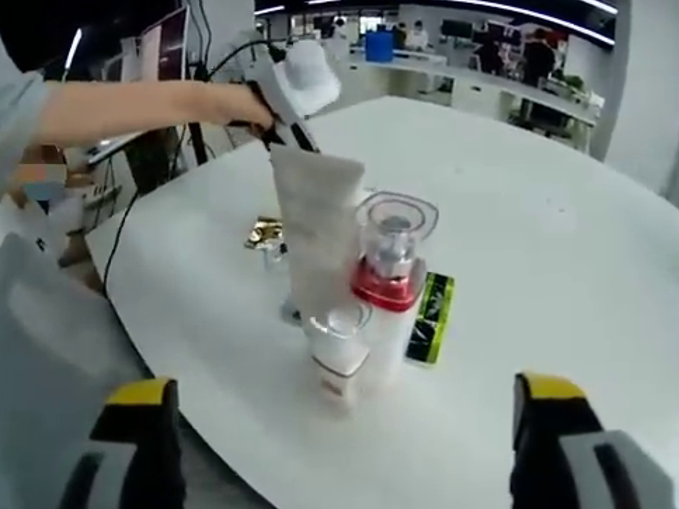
In this picture, how far from the camera is the point at (533, 156)?

634 millimeters

Would you say the point at (529, 195) is behind the point at (227, 23), depth-wise, from the camera's view?

no

Straight-line distance, the point at (538, 124) to the point at (529, 195)?

2479 millimeters

Tell me: the point at (378, 362) or the point at (538, 124), which is nearer the camera?

the point at (378, 362)

Find the distance between the point at (580, 189) and the camera.

504 millimeters

